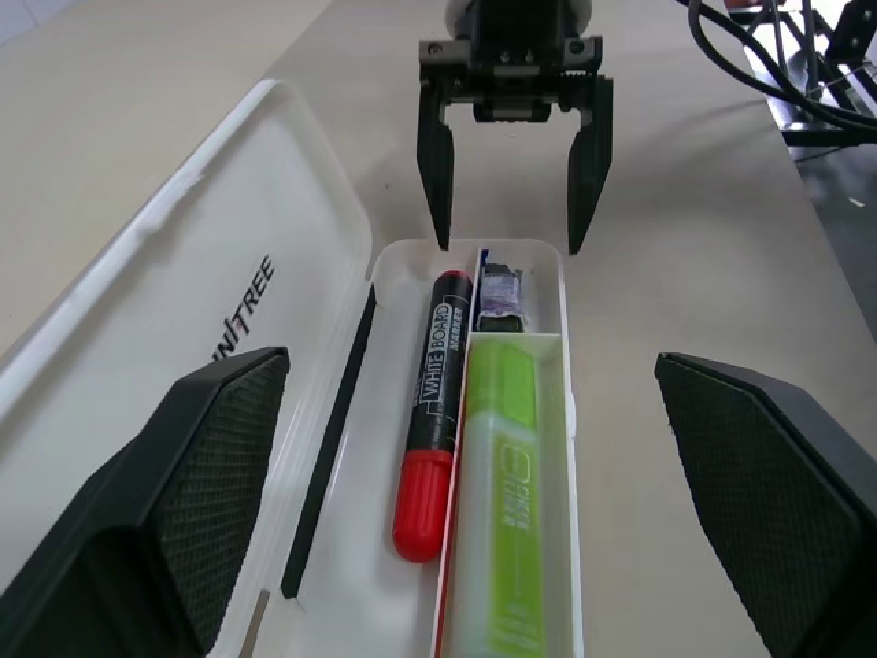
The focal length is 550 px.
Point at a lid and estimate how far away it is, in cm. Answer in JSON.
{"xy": [244, 257], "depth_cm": 18.6}
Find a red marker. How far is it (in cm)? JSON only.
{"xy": [425, 483], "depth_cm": 18.2}
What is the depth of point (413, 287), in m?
0.261
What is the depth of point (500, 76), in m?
0.236
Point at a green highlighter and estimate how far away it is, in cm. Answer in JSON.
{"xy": [498, 558], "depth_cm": 15.7}
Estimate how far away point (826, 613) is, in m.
0.061
